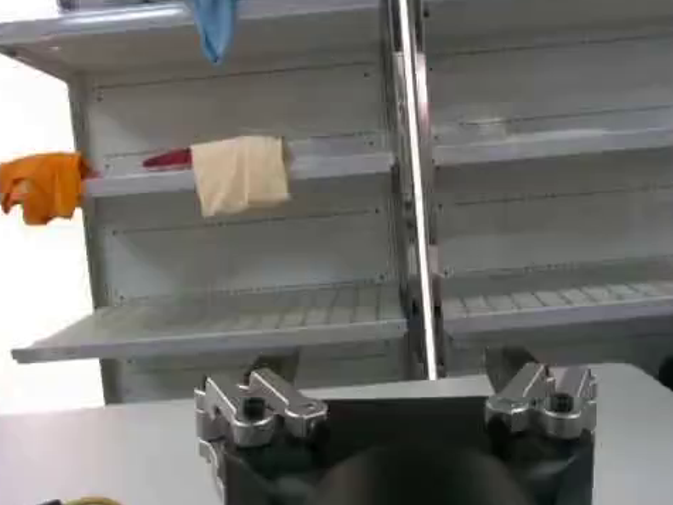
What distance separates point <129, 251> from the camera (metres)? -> approximately 1.44m
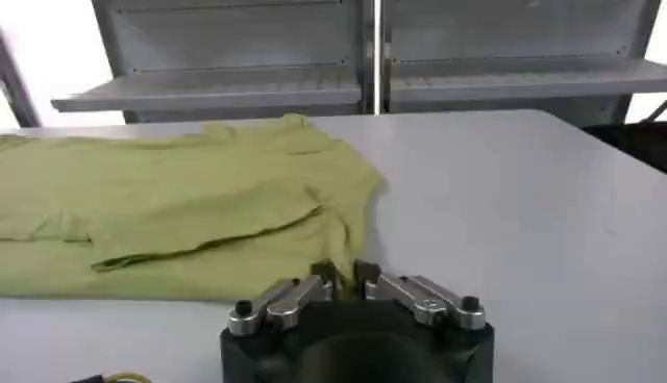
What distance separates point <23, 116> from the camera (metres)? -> approximately 0.91m
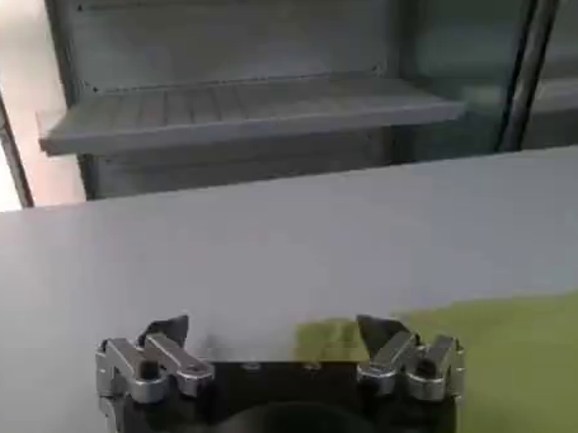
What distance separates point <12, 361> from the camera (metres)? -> approximately 0.21m
